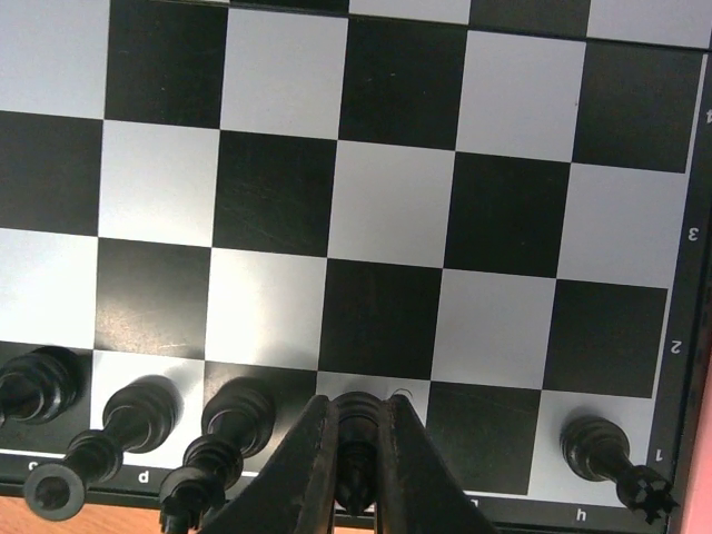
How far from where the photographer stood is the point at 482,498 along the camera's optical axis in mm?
125

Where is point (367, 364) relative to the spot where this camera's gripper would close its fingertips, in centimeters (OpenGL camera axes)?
(0.2, 0.7, -2.6)

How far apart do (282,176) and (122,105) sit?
0.05 m

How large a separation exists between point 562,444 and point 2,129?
6.96 inches

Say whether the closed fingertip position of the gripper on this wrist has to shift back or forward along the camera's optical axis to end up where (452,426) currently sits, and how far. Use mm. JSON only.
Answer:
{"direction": "forward", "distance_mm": 27}

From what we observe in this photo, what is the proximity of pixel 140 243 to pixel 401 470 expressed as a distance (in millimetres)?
93

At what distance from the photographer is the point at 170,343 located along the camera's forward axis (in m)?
0.12

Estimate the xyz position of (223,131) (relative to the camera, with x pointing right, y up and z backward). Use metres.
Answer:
(-0.036, 0.036, -0.116)

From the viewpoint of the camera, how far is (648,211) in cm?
11.8

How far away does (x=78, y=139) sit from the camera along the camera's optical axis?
0.12m

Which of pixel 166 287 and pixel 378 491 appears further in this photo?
pixel 166 287

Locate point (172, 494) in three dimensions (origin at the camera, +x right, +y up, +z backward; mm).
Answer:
(-35, -44, -83)

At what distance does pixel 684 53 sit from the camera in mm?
115

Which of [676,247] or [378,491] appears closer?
[378,491]

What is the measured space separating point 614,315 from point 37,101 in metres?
0.17

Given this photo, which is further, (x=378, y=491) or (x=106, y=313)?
(x=106, y=313)

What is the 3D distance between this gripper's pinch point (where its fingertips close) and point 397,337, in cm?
3.1

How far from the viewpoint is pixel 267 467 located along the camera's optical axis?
2.49 inches

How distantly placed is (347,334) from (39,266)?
87 millimetres

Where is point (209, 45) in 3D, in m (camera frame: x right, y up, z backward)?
(-0.039, 0.059, -0.114)

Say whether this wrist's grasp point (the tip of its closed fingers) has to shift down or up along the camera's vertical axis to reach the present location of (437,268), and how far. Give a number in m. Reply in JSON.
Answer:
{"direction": "up", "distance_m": 0.033}

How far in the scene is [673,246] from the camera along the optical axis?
0.12 metres

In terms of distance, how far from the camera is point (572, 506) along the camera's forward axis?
4.91 inches

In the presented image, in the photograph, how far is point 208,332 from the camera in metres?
0.12

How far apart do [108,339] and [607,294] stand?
0.14 m
